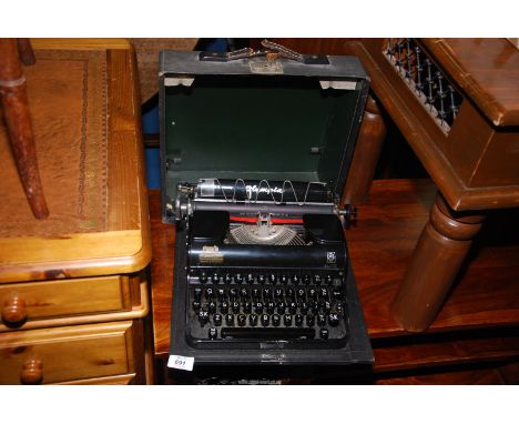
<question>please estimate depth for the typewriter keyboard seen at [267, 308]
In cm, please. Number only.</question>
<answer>133.5</answer>
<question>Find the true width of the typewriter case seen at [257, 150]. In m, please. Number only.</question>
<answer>0.343</answer>
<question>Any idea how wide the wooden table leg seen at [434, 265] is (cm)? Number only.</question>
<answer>7.2</answer>
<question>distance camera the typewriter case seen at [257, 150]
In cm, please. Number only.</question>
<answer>159.3</answer>
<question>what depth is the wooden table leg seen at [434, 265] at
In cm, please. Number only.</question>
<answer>126.8</answer>
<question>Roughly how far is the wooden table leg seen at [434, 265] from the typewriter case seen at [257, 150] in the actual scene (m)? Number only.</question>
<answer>0.467</answer>
